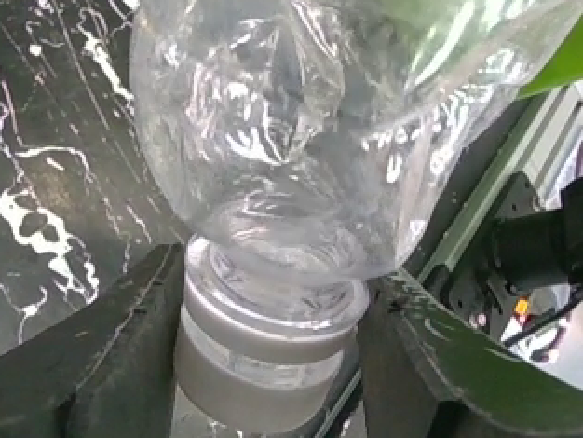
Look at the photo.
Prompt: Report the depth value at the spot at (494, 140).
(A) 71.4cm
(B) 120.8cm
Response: A

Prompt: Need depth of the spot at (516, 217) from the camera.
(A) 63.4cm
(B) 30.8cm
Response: A

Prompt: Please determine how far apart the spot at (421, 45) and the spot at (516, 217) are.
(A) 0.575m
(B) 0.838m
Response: A

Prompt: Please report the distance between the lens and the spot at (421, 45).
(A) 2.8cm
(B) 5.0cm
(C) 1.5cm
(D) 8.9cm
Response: D

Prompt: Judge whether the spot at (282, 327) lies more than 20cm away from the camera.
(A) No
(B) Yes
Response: A

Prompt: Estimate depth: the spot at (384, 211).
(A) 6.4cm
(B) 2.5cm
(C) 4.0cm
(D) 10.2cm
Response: D

